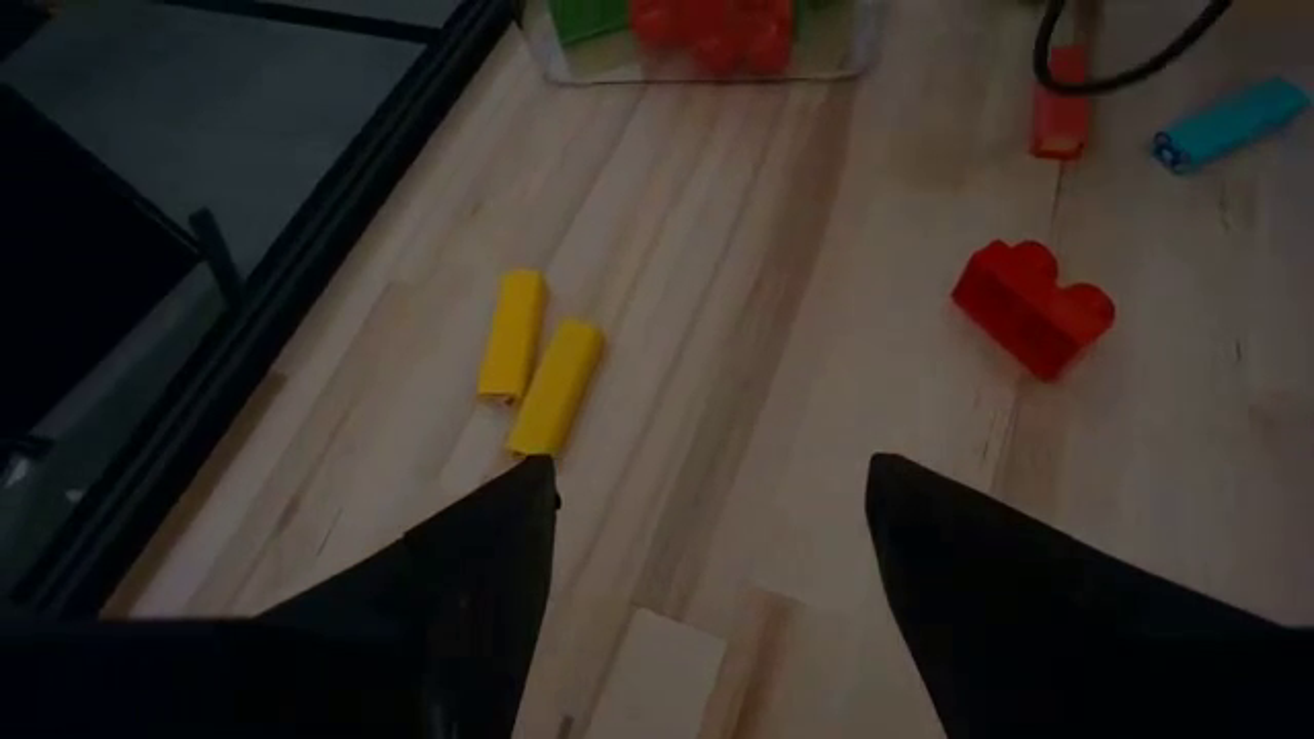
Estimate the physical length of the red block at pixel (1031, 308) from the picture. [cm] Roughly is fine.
6 cm
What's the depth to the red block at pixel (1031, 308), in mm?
296 mm
